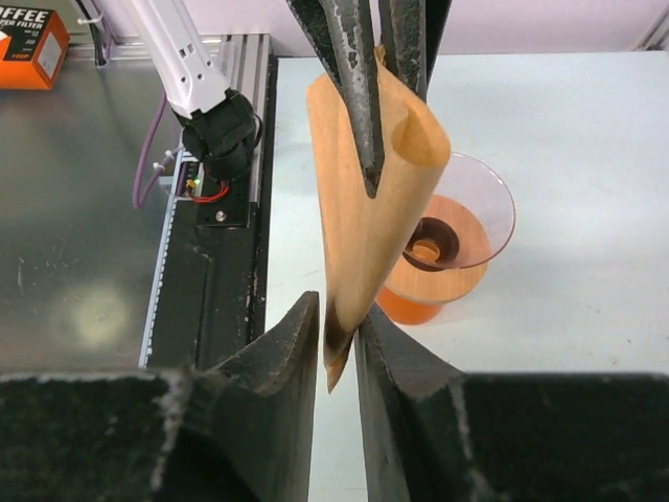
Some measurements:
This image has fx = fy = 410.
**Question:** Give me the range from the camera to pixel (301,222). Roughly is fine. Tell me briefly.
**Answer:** Close to 580mm.

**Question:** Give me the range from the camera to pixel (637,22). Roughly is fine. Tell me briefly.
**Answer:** Close to 747mm.

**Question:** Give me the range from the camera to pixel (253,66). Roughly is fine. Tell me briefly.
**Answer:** Close to 721mm.

